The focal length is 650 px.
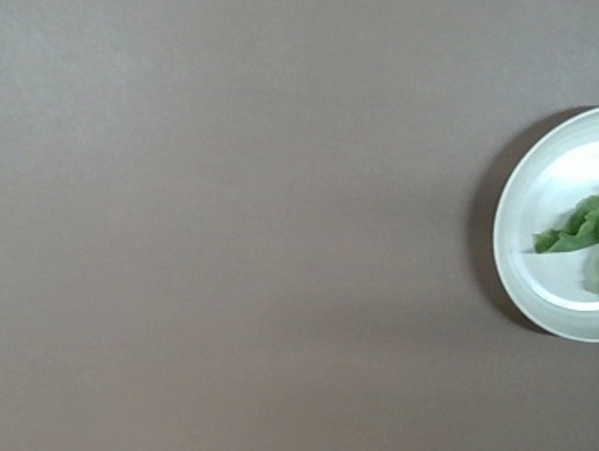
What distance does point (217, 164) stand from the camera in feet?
1.803

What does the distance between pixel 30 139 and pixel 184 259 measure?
0.540 ft

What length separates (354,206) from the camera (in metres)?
0.565

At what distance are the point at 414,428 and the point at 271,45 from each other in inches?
14.25

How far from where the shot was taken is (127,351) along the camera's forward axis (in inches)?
22.29

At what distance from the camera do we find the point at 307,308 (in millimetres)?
574

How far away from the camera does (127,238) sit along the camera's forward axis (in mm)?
552

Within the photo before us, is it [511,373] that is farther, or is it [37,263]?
[511,373]

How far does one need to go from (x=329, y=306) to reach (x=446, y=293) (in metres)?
0.103

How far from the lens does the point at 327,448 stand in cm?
59.5

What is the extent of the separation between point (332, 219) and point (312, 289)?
6.4cm

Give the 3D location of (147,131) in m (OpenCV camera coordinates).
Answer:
(-0.127, -0.078, 0.541)

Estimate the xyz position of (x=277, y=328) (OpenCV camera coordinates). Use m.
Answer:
(-0.020, 0.092, 0.575)

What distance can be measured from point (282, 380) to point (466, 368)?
0.546 ft

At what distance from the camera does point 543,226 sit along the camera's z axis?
0.575 m

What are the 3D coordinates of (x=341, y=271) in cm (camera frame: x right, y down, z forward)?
(3.5, 4.1, 57.2)

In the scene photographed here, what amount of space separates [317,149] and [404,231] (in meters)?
0.103

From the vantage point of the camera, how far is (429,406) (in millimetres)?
598

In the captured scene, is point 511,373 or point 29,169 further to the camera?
point 511,373

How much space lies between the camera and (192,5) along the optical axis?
0.531 metres
